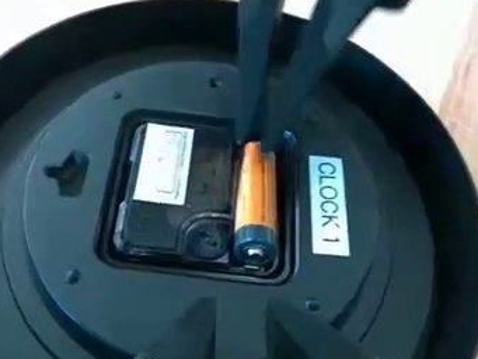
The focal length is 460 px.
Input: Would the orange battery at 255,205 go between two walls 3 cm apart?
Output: yes
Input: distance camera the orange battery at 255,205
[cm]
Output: The depth is 15.6 cm.
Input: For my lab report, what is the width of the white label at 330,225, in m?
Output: Roughly 0.013 m.
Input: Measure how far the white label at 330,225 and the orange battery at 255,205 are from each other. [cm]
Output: Just about 2.8 cm.
